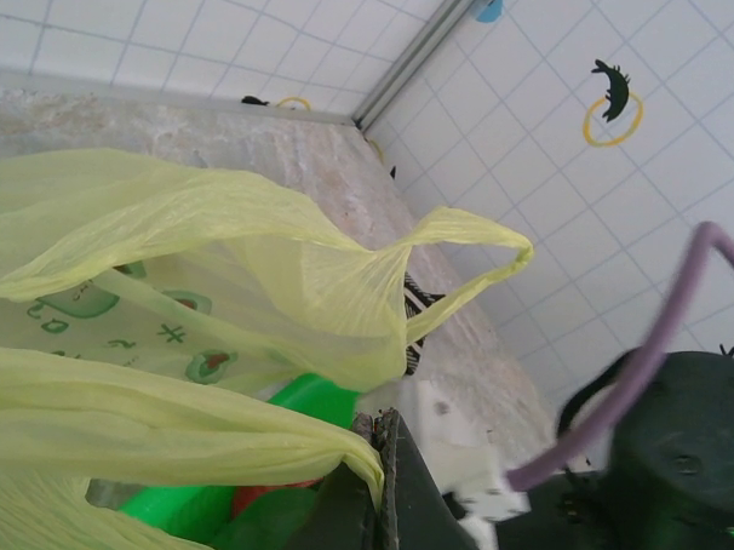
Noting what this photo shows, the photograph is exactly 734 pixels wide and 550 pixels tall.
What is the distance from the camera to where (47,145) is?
0.413 meters

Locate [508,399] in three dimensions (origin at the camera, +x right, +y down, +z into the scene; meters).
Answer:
(0.191, 0.168, 0.639)

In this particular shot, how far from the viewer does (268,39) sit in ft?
1.989

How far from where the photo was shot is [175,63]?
0.558 metres

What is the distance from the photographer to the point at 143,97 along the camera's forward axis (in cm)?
53.4

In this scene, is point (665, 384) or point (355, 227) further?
point (355, 227)

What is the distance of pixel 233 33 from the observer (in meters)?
0.567

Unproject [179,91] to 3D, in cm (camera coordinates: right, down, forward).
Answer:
(-23.6, -23.1, 59.6)

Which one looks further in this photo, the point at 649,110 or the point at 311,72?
the point at 311,72

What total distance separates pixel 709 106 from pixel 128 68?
27.57 inches

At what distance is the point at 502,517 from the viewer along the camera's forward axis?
165mm

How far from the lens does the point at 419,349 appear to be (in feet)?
1.867

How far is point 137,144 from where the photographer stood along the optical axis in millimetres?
480

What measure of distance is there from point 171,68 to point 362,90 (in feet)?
1.153

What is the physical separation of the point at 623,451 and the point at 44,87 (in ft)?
1.812

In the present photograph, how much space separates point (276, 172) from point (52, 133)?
0.799ft

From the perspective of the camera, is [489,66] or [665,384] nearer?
[665,384]

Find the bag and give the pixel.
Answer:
(227, 274)
